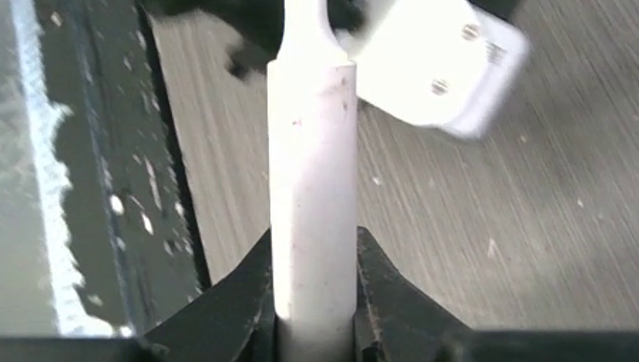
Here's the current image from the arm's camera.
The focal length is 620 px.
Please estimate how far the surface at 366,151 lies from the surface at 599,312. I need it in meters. 0.154
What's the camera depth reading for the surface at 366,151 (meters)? 0.370
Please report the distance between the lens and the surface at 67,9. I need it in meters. 0.510
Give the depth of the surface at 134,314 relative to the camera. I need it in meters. 0.425
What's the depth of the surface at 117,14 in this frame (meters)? 0.485
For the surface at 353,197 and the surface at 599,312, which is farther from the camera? surface at 599,312
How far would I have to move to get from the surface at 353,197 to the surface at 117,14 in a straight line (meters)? 0.450
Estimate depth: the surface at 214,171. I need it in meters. 0.418
